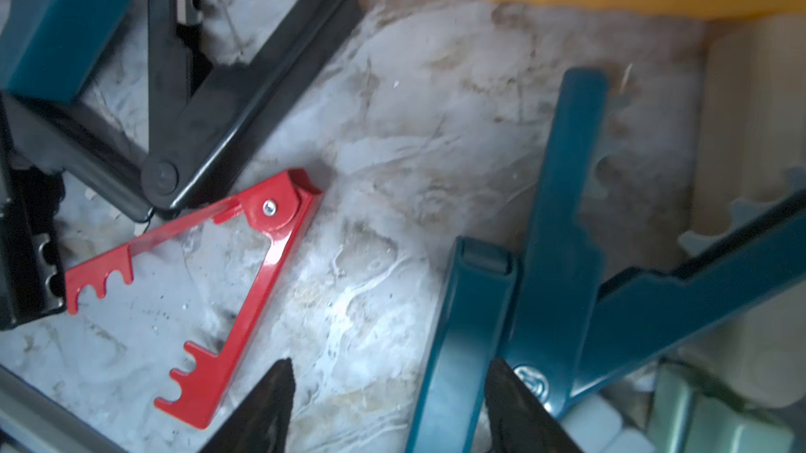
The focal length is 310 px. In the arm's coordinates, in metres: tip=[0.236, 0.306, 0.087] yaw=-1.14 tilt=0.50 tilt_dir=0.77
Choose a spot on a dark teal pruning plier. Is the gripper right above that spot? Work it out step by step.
Dark teal pruning plier: at (461, 346)
Spot straight below the gripper: (416, 303)
Error right in the picture ≈ 0.023 m
Error up in the picture ≈ -0.006 m
Picture right, in the arm's axes = (cos(yaw), sin(yaw)) = (cos(-1.14), sin(-1.14)) = (0.418, -0.909)
Picture up, in the arm's axes = (-sin(yaw), cos(yaw)) = (0.909, 0.418)
Move = error right * picture right + error up * picture up = 0.023 * (0.418, -0.909) + (-0.006) * (0.909, 0.418) = (0.004, -0.023) m
New position = tip + move = (0.236, 0.306) + (0.004, -0.023) = (0.240, 0.283) m
Length of the move = sqrt(0.004^2 + (-0.023)^2) = 0.023 m
Lined up (within 0.02 m)? 0.023 >= 0.02, so no
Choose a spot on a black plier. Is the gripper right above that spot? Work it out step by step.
Black plier: at (225, 106)
Spot straight below the gripper: (416, 303)
Error right in the picture ≈ -0.091 m
Error up in the picture ≈ 0.094 m
Picture right, in the arm's axes = (cos(yaw), sin(yaw)) = (cos(-1.14), sin(-1.14)) = (0.418, -0.909)
Picture up, in the arm's axes = (-sin(yaw), cos(yaw)) = (0.909, 0.418)
Move = error right * picture right + error up * picture up = -0.091 * (0.418, -0.909) + 0.094 * (0.909, 0.418) = (0.047, 0.122) m
New position = tip + move = (0.236, 0.306) + (0.047, 0.122) = (0.283, 0.428) m
Length of the move = sqrt(0.047^2 + 0.122^2) = 0.131 m
Lined up (within 0.02 m)? 0.131 >= 0.02, so no
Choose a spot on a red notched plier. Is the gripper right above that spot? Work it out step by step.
Red notched plier: at (270, 210)
Spot straight below the gripper: (416, 303)
Error right in the picture ≈ -0.068 m
Error up in the picture ≈ 0.047 m
Picture right, in the arm's axes = (cos(yaw), sin(yaw)) = (cos(-1.14), sin(-1.14)) = (0.418, -0.909)
Picture up, in the arm's axes = (-sin(yaw), cos(yaw)) = (0.909, 0.418)
Move = error right * picture right + error up * picture up = -0.068 * (0.418, -0.909) + 0.047 * (0.909, 0.418) = (0.014, 0.081) m
New position = tip + move = (0.236, 0.306) + (0.014, 0.081) = (0.250, 0.387) m
Length of the move = sqrt(0.014^2 + 0.081^2) = 0.082 m
Lined up (within 0.02 m)? 0.082 >= 0.02, so no
